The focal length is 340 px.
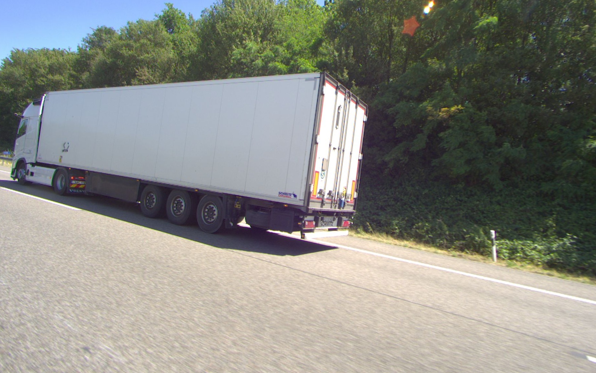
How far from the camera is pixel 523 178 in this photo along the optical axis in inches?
603

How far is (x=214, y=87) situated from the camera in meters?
9.25

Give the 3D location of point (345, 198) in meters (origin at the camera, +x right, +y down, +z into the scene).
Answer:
(1.02, 0.24, 7.20)

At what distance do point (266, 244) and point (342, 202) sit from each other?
247 cm

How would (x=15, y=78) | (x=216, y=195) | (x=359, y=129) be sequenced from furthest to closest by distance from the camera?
(x=15, y=78) → (x=216, y=195) → (x=359, y=129)

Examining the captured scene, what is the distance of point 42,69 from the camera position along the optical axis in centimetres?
4335

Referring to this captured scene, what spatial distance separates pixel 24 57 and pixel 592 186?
5938 cm

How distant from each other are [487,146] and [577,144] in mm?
3286

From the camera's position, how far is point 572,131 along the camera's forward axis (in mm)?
13789

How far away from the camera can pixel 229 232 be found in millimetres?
8651

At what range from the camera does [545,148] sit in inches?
573

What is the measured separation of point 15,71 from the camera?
4414cm

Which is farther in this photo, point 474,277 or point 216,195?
point 216,195

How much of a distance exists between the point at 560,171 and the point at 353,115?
1226 centimetres

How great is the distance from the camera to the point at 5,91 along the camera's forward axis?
1724 inches

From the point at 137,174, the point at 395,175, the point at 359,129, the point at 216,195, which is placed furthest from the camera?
the point at 395,175

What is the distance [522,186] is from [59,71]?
51220mm

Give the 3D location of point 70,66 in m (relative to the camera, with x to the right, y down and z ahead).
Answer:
(-25.90, -13.16, 39.88)

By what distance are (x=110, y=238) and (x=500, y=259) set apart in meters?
12.0

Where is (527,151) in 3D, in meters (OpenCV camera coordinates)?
(10.39, -1.53, 14.98)

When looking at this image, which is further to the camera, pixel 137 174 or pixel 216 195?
pixel 137 174

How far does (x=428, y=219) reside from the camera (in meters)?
14.7

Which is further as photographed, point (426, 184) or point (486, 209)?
point (426, 184)
